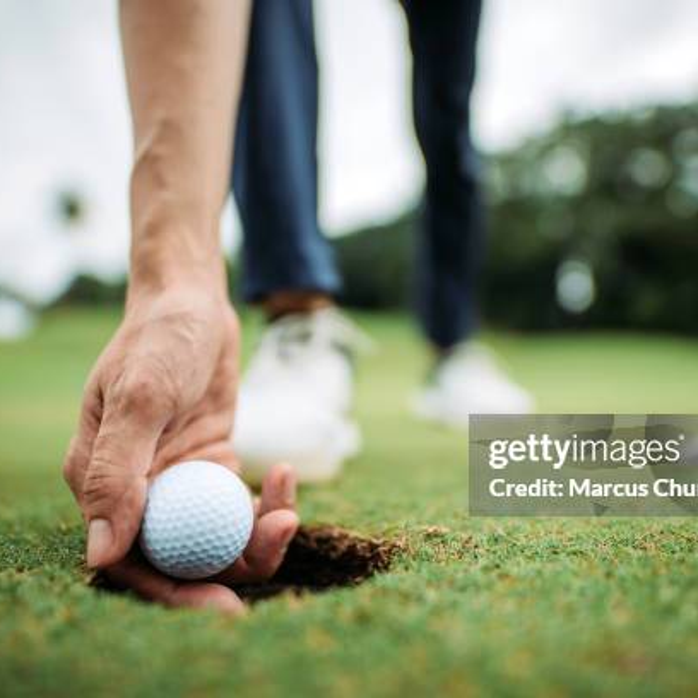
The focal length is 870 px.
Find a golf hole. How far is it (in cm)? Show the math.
Pixel: (310, 563)
Endpoints: (94, 587), (399, 550)
Size in pixels = √((399 - 94)² + (587 - 550)²) = 307 px
Real size ≈ 11.5 cm
Distance from the camera = focal length × real size / size in pixels = 870 × 11.5 / 307 = 32.6 cm
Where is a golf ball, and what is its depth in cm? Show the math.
Pixel: (195, 520)
Endpoints: (166, 573), (224, 467)
Size in pixels = √((224 - 166)² + (573 - 467)²) = 121 px
Real size ≈ 4.0 cm
Distance from the camera = focal length × real size / size in pixels = 870 × 4.0 / 121 = 28.8 cm
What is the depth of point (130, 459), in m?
0.273
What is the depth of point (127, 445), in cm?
27.3
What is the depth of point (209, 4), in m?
0.317
